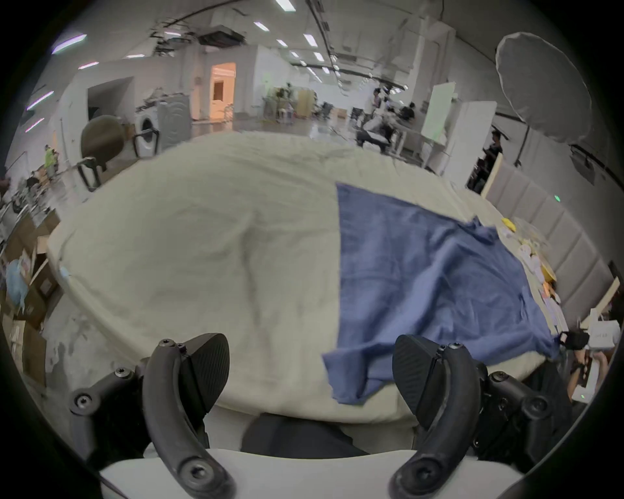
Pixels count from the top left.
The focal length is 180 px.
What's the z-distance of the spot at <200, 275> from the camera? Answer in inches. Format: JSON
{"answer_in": 8.3}
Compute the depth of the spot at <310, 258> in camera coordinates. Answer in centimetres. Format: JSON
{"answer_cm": 26.2}
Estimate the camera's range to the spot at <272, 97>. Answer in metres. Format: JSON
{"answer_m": 4.685}
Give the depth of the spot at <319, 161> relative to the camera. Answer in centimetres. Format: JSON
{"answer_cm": 58.1}
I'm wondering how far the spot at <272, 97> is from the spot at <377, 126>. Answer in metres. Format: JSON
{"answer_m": 3.885}
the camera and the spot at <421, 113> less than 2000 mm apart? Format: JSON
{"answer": false}
